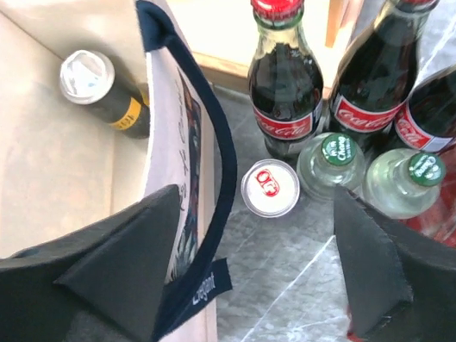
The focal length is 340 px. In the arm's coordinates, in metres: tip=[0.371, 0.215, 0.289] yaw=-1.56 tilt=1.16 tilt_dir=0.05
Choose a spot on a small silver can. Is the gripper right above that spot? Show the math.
Small silver can: pixel (271, 188)
Spot straight below the gripper: (289, 228)
Error right in the picture ≈ -0.009 m
Error up in the picture ≈ 0.027 m
Picture right, in the arm's axes = (cos(yaw), sin(yaw)) = (cos(-1.56), sin(-1.56)) = (0.011, -1.000)
Picture up, in the arm's axes = (-sin(yaw), cos(yaw)) = (1.000, 0.011)
Move = error right × picture right + error up × picture up = -0.009 × (0.011, -1.000) + 0.027 × (1.000, 0.011) = (0.027, 0.009) m
New position = tip + move = (0.371, 0.215) + (0.027, 0.009) = (0.398, 0.224) m
Length of the move = √(0.027² + 0.009²) = 0.028 m
Lined up (within 0.02 m)? 0.028 ≥ 0.02, so no
